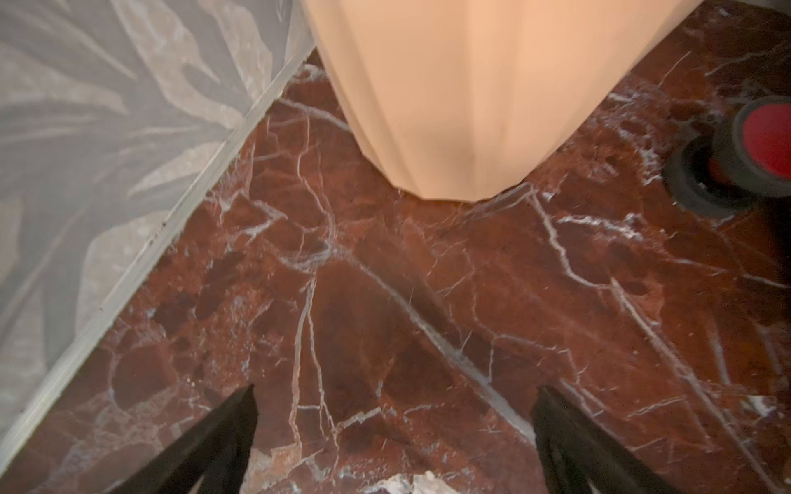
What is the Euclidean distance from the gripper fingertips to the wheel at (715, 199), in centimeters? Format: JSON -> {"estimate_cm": 24.2}
